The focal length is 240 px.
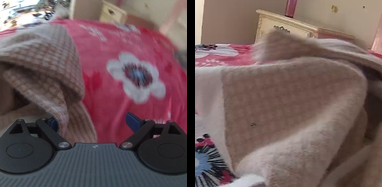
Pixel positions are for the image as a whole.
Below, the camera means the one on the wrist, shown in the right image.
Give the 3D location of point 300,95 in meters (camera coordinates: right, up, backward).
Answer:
(0.010, -0.001, -0.193)

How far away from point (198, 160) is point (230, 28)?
1.59 m

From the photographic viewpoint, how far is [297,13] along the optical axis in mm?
1959

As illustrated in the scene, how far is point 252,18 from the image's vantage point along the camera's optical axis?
5.851 ft

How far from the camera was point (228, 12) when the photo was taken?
5.429 feet

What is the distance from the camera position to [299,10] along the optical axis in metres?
1.94

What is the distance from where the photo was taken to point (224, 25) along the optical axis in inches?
66.13

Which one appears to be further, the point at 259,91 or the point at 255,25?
the point at 255,25

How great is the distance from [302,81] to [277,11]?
183.8 cm

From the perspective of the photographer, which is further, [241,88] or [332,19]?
[332,19]

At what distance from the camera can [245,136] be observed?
0.18 meters

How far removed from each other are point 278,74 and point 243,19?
65.93 inches

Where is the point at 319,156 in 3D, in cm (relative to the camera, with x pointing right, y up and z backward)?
(2.3, -4.4, -16.8)

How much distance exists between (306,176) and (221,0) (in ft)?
5.50

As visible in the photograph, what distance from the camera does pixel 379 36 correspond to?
4.510ft

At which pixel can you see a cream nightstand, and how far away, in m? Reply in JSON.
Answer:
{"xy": [291, 25], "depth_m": 1.446}

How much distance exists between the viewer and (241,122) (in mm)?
182
